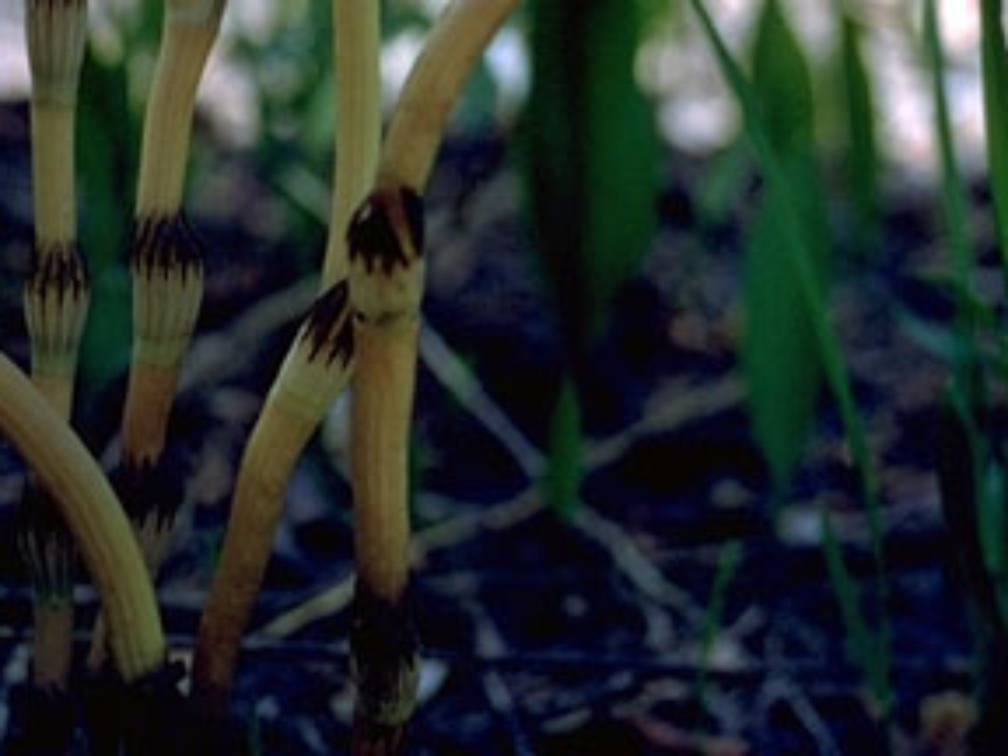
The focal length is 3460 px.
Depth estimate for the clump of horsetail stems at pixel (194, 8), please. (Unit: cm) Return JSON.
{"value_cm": 38.1}

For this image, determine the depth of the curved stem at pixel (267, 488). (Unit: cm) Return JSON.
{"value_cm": 39.9}

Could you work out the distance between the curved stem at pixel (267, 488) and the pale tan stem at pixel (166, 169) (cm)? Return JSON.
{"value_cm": 3.9}

